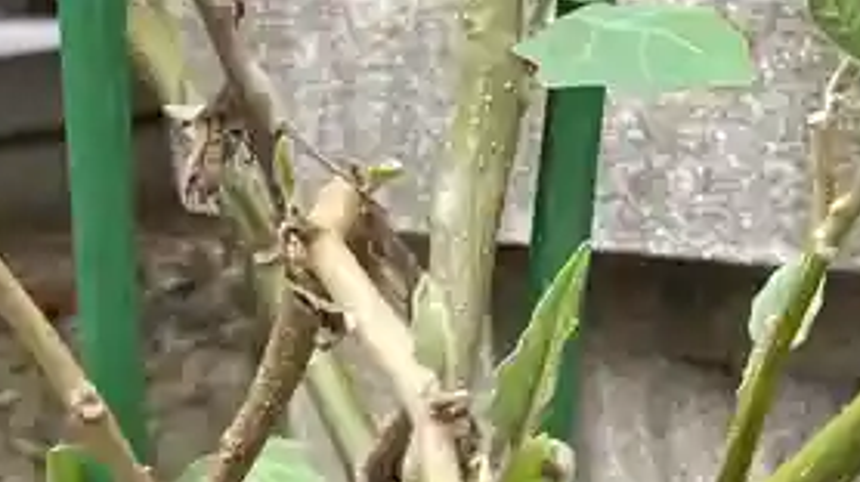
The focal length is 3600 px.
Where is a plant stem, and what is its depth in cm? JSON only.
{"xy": [784, 344], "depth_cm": 64.5}
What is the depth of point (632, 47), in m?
0.692
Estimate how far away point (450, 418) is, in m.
0.586
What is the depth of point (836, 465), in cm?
65.5
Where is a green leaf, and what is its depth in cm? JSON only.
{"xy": [539, 353], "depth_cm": 62.2}
